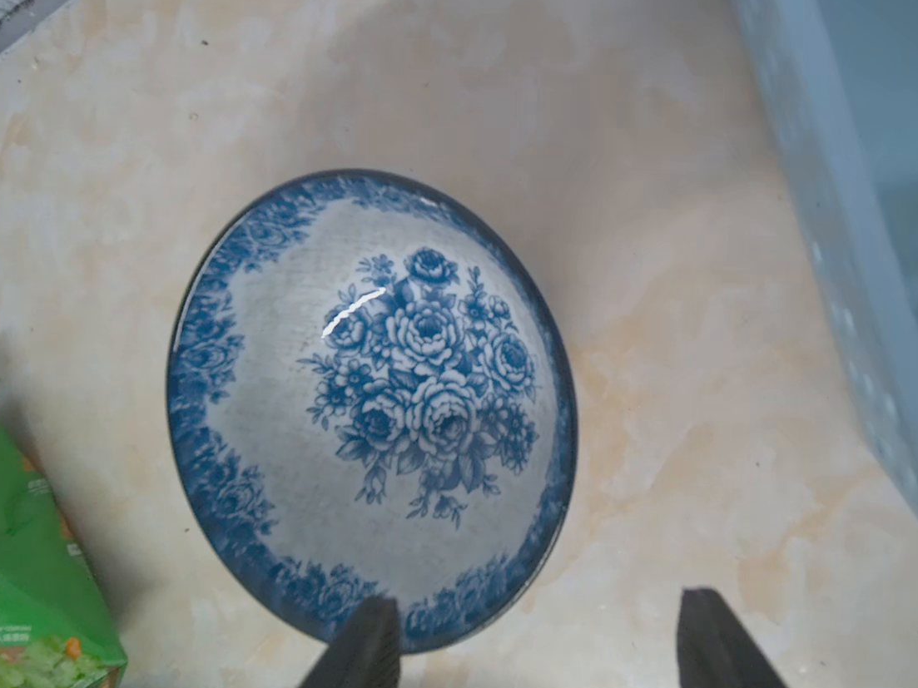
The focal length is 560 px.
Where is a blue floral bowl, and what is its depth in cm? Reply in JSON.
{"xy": [373, 394], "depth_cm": 18.3}
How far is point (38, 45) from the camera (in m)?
0.24
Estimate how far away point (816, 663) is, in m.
0.17
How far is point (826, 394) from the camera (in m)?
0.16
